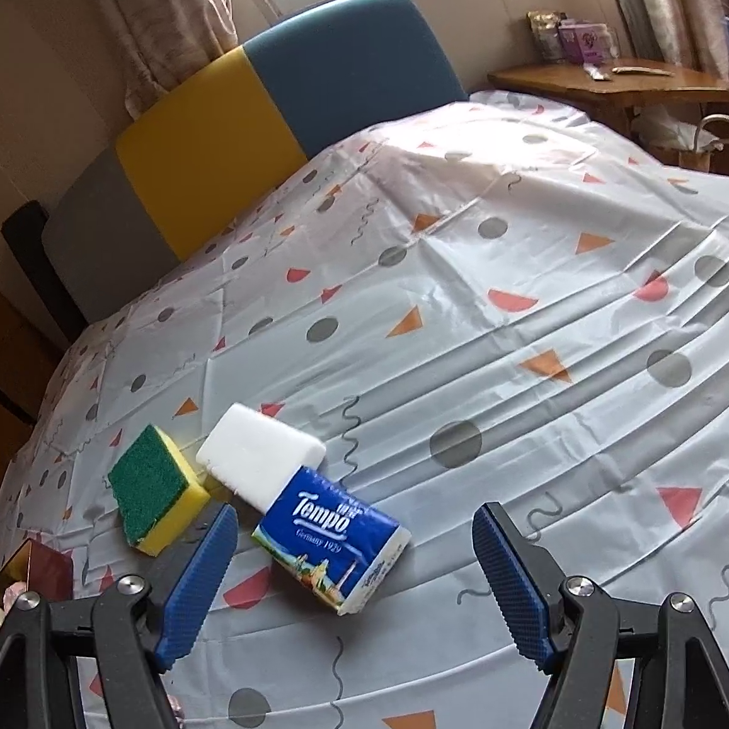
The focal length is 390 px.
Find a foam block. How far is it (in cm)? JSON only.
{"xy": [263, 454], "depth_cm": 24.7}
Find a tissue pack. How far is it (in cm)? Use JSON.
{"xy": [335, 542], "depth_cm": 18.1}
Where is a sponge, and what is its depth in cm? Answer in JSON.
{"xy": [159, 489], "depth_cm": 25.8}
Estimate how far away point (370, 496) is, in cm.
21.8
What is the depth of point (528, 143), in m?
0.327
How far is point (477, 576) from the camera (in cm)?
16.6
